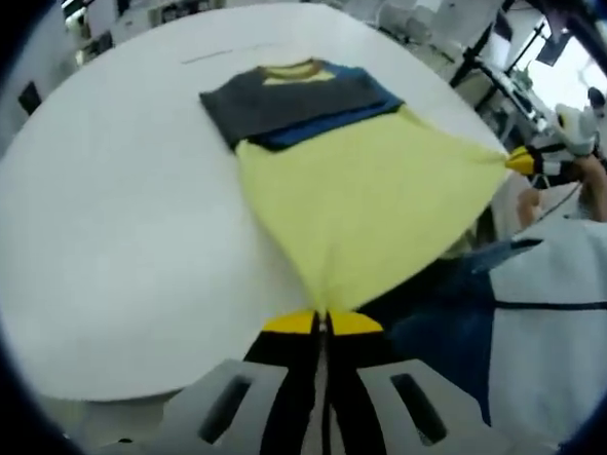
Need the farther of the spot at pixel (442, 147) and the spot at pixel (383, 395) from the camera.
the spot at pixel (442, 147)
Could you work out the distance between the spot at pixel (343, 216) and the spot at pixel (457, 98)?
24in
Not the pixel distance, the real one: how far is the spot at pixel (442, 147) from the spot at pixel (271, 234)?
12in
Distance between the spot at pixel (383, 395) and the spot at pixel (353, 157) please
11in
